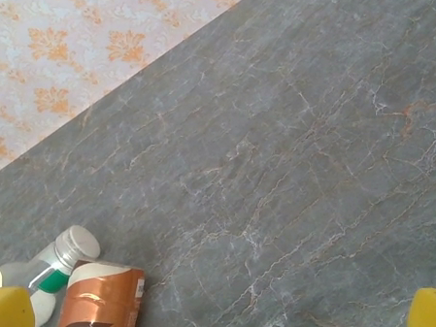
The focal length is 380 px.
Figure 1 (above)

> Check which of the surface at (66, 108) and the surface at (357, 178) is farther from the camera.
surface at (66, 108)
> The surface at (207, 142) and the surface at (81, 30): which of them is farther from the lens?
surface at (81, 30)
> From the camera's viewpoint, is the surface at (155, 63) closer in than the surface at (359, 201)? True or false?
False.
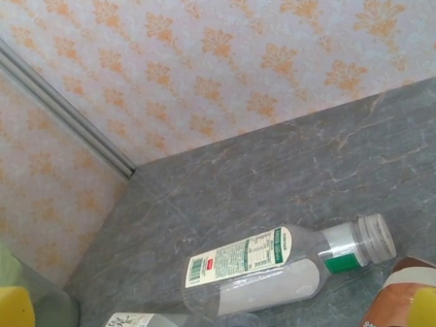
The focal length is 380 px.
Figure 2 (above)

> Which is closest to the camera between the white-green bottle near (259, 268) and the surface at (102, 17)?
white-green bottle near (259, 268)
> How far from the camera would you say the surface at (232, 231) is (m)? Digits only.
0.502
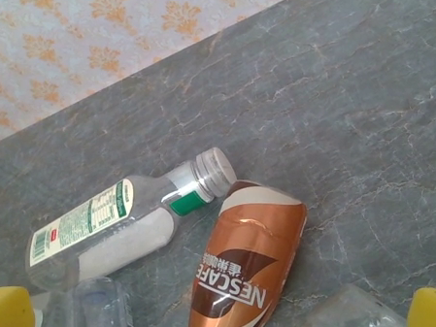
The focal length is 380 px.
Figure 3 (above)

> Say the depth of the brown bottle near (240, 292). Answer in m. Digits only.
0.233
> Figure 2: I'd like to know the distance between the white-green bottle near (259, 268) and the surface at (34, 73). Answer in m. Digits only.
0.663
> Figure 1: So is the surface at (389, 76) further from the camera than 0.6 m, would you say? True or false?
False.
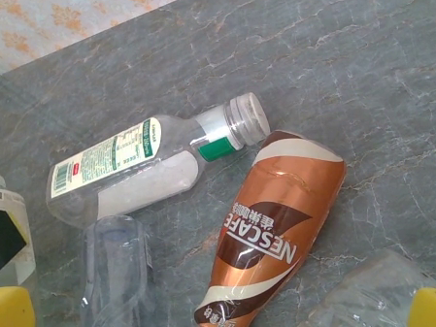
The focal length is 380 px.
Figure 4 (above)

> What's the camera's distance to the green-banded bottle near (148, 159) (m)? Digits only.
0.302
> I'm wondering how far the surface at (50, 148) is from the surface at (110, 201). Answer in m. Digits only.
0.226
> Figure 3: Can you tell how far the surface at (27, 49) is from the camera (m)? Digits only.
0.560
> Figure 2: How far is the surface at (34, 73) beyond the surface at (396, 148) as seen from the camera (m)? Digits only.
0.355
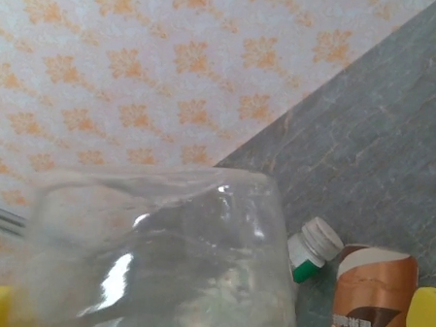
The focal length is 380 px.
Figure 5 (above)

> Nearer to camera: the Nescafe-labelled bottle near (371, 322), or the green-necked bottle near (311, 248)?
Nescafe-labelled bottle
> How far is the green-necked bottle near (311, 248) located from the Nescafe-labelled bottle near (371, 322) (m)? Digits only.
0.098
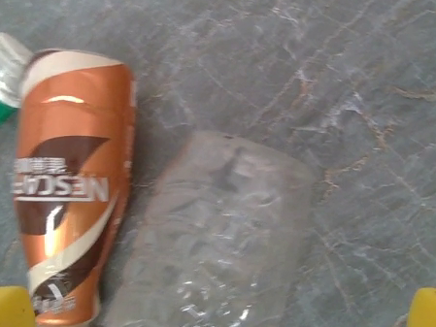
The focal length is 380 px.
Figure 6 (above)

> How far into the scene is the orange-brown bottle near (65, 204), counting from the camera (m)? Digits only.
0.178
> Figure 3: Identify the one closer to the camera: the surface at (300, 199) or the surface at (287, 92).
surface at (300, 199)
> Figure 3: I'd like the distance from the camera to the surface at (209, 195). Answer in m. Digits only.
0.321
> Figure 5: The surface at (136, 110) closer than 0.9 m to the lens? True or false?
True.
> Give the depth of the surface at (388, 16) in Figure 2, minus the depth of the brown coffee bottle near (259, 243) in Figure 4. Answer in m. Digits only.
0.209
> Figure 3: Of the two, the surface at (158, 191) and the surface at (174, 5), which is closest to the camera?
surface at (158, 191)
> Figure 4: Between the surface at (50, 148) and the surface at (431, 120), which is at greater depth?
surface at (50, 148)
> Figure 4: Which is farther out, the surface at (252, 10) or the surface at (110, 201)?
surface at (252, 10)
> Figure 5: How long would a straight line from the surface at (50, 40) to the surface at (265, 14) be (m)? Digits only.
0.287
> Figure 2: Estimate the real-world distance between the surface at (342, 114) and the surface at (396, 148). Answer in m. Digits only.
0.120
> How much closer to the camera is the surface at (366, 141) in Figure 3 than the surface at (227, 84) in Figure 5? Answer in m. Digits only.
0.253
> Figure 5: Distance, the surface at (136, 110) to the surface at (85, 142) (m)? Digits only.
0.122
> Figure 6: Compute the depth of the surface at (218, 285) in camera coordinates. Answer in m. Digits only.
0.137
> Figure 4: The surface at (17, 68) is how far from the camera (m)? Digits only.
0.708
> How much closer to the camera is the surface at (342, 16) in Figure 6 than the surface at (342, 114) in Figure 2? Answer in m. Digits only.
0.323
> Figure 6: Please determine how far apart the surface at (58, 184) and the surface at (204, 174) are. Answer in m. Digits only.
0.075
